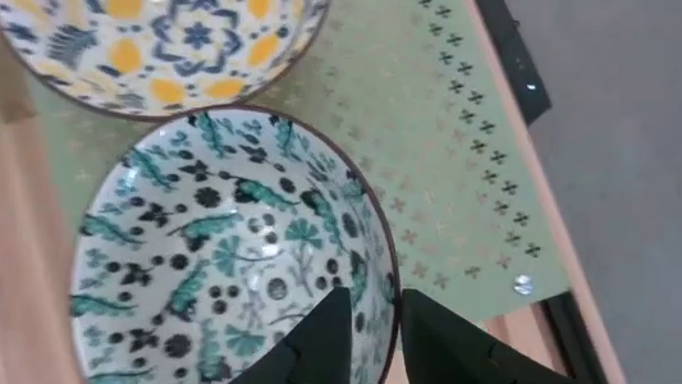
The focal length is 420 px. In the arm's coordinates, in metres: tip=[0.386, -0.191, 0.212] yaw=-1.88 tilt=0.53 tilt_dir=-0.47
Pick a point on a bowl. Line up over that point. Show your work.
Bowl: pixel (236, 223)
Where the gripper would land: (326, 304)
Error right in the image ≈ -0.048 m
Error up in the image ≈ 0.034 m
Image right, in the arm's axes = (cos(yaw), sin(yaw)) = (cos(-1.88), sin(-1.88)) = (-0.304, -0.953)
Image up, in the arm's axes = (-sin(yaw), cos(yaw)) = (0.953, -0.304)
Move = error right × image right + error up × image up = -0.048 × (-0.304, -0.953) + 0.034 × (0.953, -0.304) = (0.047, 0.035) m
Target = tip + move = (0.386, -0.191) + (0.047, 0.035) = (0.433, -0.156) m
Length of the move = √(0.047² + 0.035²) = 0.059 m
Already lined up (within 0.02 m)? 0.059 ≥ 0.02, so no
